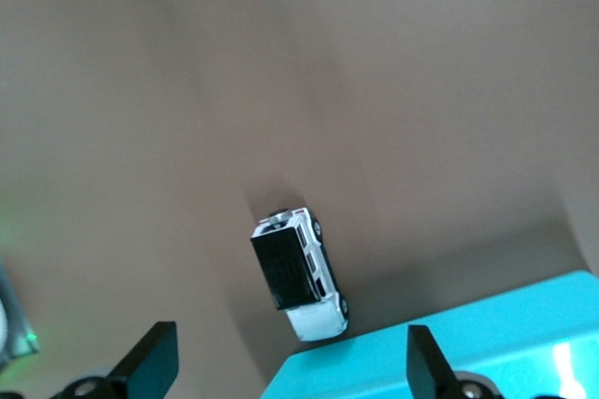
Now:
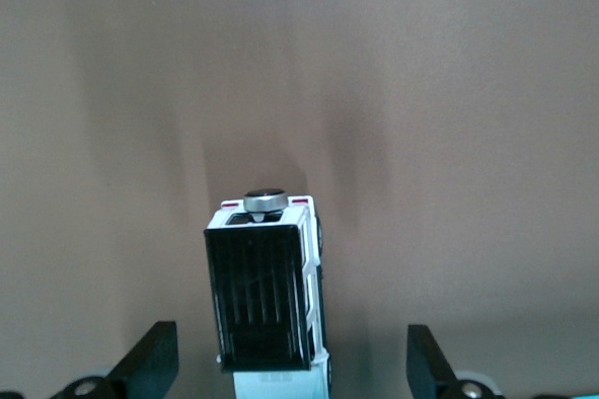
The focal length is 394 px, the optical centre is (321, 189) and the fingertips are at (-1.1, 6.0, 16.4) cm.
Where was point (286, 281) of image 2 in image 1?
[295, 256]
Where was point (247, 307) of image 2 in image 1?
[280, 273]
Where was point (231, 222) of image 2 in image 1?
[263, 231]
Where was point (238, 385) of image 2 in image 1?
[291, 319]
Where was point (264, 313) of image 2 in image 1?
[289, 275]
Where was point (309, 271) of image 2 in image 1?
[311, 249]
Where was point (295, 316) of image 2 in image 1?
[305, 274]
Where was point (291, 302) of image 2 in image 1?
[301, 267]
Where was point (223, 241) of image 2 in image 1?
[260, 242]
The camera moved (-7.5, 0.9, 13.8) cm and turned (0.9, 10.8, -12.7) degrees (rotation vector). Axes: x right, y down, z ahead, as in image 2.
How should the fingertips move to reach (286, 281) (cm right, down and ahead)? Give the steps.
Same point in image 1: (295, 256)
Lens distortion: small
With the camera's turn undone = (295, 256) rotated by (-0.9, -10.8, 12.7) degrees = (203, 249)
Parallax in x = 203 − 286 = -83 px
Pixels from centre = 203 − 321 = -118 px
Depth = (focal length × move right − pixels from centre × move ahead) ÷ parallax = (394 × (-7.5) − (-118) × 13.8) ÷ (-83) = (-2955 − (-1628.4)) ÷ (-83) = -1326.6 ÷ (-83) = 16.0 cm
Right of the camera = (x − centre x) × depth ÷ focal length = (286 − 321) × 16.0 ÷ 394 = -1.4 cm
Down from the camera = (y − centre y) × depth ÷ focal length = (281 − 189) × 16.0 ÷ 394 = 3.7 cm
Offset = (right, down, depth) − fingertips = (-1.4, 3.7, 16.0) − (-1.1, 6.0, 16.4) = (-0.3, -2.3, -0.4) cm
Between the fingers? no
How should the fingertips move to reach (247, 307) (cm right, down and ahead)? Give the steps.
Same point in image 1: (280, 273)
Lens distortion: small
With the camera's turn undone = (280, 273) rotated by (-0.9, -10.8, 12.7) degrees = (183, 263)
Parallax in x = 183 − 247 = -64 px
Pixels from centre = 183 − 321 = -138 px
Depth = (focal length × move right − pixels from centre × move ahead) ÷ parallax = (394 × (-7.5) − (-138) × 13.8) ÷ (-64) = (-2955 − (-1904.4)) ÷ (-64) = -1050.6 ÷ (-64) = 16.4 cm
Right of the camera = (x − centre x) × depth ÷ focal length = (247 − 321) × 16.4 ÷ 394 = -3.1 cm
Down from the camera = (y − centre y) × depth ÷ focal length = (307 − 189) × 16.4 ÷ 394 = 4.9 cm
Offset = (right, down, depth) − fingertips = (-3.1, 4.9, 16.4) − (-1.1, 6.0, 16.4) = (-2.0, -1.1, 0.0) cm
Between the fingers? maybe
